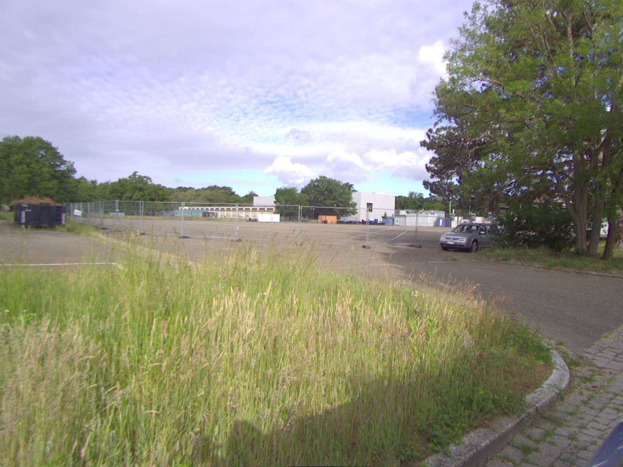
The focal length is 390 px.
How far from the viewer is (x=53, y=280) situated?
5.43 m

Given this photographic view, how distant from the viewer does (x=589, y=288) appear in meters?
8.97

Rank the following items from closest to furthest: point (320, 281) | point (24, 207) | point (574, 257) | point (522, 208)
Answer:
point (320, 281) < point (574, 257) < point (522, 208) < point (24, 207)

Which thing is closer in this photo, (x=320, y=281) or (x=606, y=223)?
(x=320, y=281)

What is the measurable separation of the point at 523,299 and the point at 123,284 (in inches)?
281

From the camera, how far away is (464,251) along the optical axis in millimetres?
18536

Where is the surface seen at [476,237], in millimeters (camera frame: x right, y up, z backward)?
(8315, -217, -19149)

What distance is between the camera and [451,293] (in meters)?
7.96

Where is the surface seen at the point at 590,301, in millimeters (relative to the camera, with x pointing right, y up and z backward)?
(5520, -1295, -7486)

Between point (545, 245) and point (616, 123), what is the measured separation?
5.84m

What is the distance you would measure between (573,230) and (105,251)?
19.4 meters

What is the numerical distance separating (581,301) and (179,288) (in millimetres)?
7397

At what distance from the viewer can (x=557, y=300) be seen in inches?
296

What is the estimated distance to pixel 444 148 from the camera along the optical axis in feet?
74.5

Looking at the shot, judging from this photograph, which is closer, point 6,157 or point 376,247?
point 376,247

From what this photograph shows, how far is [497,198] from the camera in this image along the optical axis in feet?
89.0

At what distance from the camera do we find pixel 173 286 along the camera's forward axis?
5.07m

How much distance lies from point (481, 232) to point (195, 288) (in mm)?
17217

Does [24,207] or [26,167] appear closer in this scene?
[24,207]

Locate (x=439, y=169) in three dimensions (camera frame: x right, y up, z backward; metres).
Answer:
(7.91, 3.79, -23.55)

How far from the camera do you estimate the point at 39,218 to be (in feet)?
85.1

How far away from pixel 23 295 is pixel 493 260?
49.4 ft

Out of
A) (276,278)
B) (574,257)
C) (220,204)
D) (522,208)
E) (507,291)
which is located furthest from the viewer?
(220,204)
